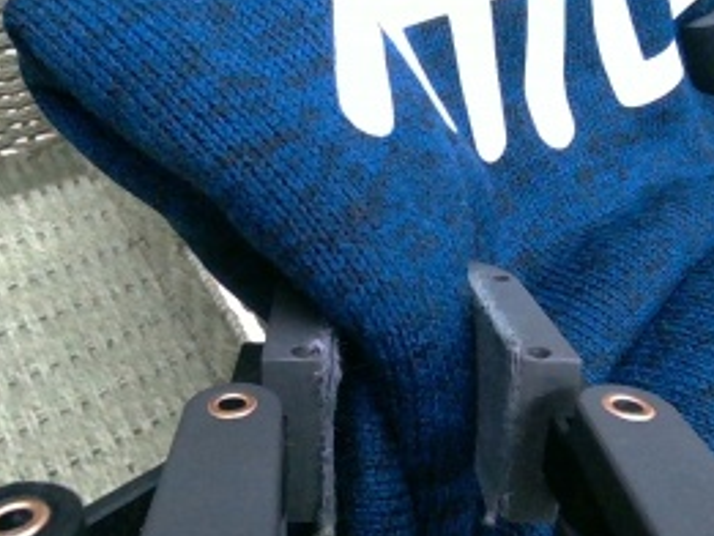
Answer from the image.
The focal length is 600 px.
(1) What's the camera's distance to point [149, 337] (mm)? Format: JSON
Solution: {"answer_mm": 304}
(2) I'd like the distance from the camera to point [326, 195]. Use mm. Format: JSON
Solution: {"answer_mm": 81}
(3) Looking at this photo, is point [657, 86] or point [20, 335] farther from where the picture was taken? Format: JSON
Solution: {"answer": "point [20, 335]"}
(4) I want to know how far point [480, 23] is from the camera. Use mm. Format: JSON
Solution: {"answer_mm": 109}
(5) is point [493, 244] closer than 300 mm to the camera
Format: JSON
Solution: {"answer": true}
